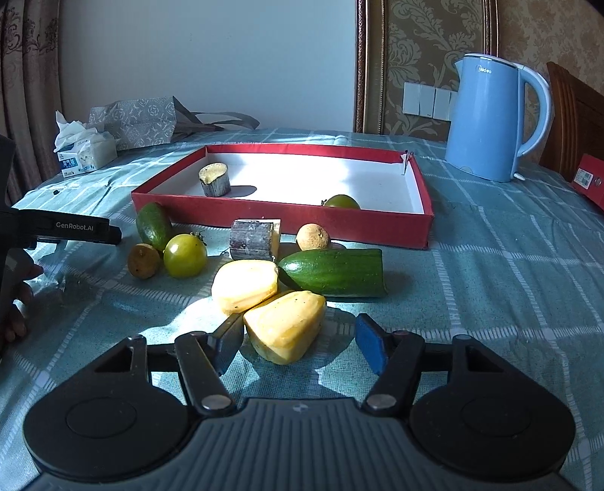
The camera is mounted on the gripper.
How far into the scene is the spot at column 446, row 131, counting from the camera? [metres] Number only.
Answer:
0.67
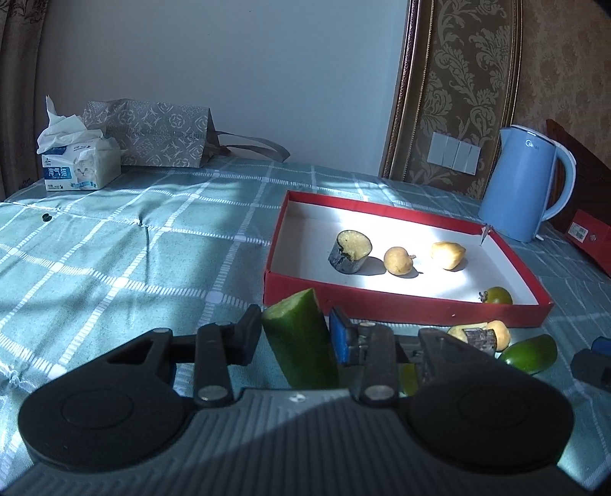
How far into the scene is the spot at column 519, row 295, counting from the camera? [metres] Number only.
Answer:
0.28
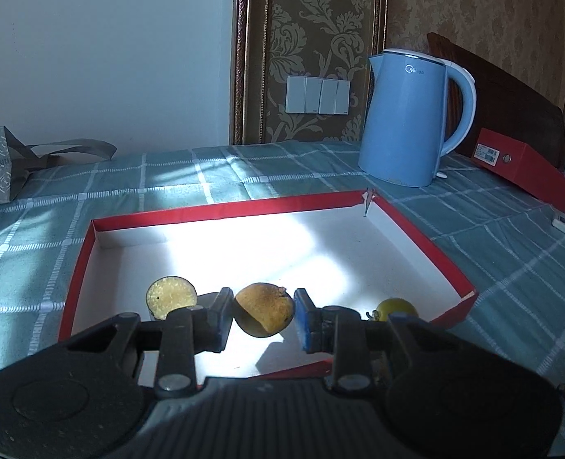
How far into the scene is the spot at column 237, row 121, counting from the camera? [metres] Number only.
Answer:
0.64
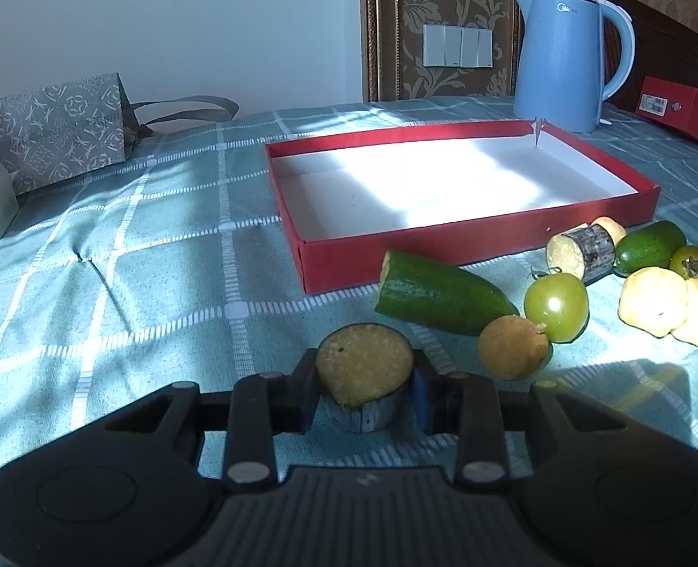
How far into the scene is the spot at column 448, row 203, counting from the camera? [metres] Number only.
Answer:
0.31
